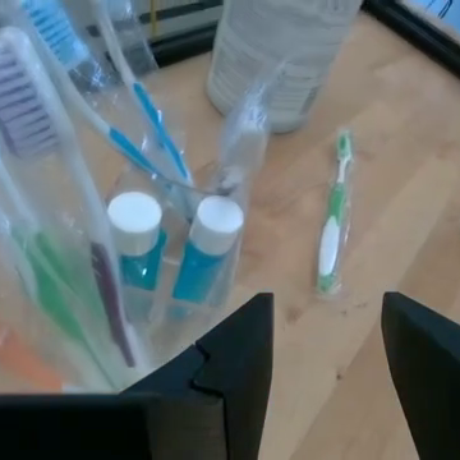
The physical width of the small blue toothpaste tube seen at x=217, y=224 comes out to 0.021 metres.
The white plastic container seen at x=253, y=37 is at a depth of 0.325 metres.
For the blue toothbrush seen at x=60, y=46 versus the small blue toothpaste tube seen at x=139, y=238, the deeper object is the small blue toothpaste tube.
